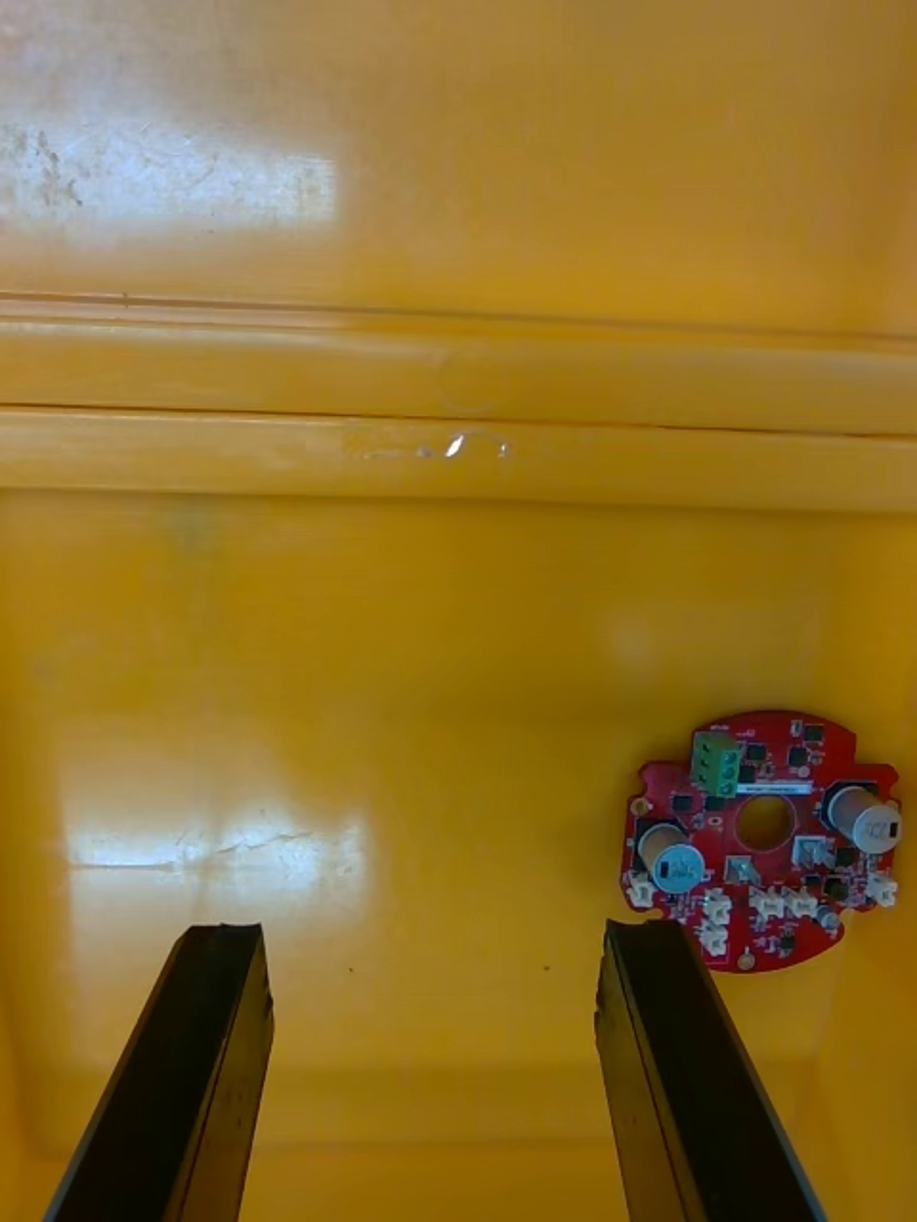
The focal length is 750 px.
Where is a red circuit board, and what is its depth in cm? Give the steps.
Position in the image: (801, 760)
Opposite edges: (625, 835), (854, 846)
Apparent size = √((854 − 625)² + (846 − 835)²) = 229 px
True size ≈ 7.4 cm
Distance from the camera = focal length × true size / apparent size = 750 × 7.4 / 229 = 24.2 cm
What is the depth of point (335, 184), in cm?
18.4
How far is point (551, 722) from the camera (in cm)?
23.4
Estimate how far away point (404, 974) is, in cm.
26.4
